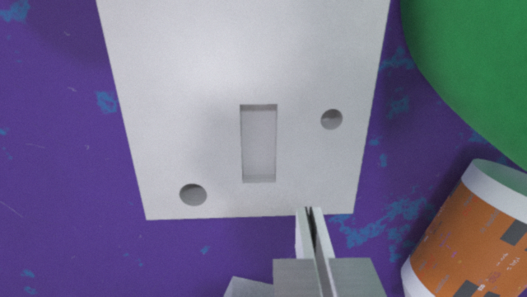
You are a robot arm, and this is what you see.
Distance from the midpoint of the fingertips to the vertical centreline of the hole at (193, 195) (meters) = 0.060
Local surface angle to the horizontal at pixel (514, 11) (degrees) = 85
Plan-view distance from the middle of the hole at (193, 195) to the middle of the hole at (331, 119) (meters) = 0.090
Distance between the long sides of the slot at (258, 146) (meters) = 0.019
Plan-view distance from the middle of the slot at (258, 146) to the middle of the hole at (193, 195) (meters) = 0.049
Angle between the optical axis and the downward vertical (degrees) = 26
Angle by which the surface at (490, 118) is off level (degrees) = 85
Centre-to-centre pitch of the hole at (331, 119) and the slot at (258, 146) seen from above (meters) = 0.041
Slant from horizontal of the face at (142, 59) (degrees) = 0
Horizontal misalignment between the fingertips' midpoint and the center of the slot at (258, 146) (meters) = 0.031
